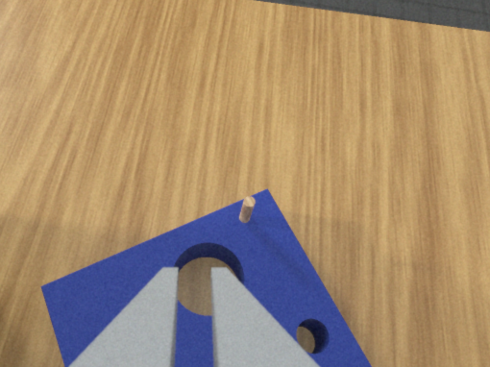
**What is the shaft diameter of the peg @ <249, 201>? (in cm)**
0.5 centimeters

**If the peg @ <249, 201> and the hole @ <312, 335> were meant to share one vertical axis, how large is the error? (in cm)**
5.5 centimeters

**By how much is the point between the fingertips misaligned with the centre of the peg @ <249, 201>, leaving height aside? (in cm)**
4.5 centimeters

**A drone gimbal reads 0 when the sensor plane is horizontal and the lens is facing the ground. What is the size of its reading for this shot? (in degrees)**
27 deg

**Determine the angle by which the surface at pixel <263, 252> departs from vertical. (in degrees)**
90 deg

